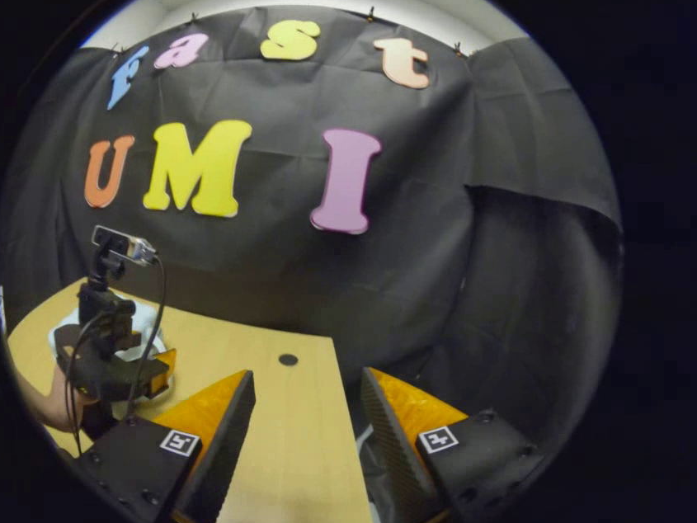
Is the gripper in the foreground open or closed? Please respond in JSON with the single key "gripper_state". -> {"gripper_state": "open"}
Estimate how far from the lens the worktop at (291, 443) is. A rough figure will do. -> 40 cm
what is distance between the surface at (410, 129) and the worktop at (291, 443)
A rough figure will do. -> 93 cm
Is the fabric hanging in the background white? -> No, it is black.
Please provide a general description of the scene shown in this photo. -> A light wooden table stands before a black fabric backdrop decorated with large colourful letters reading "Fast UMI". The jaws of a gripper, with orange inner surfaces and black-and-white square markers, extend into the lower part of the view. At the left, a hand is near another dark device that has a camera-like unit mounted on top.
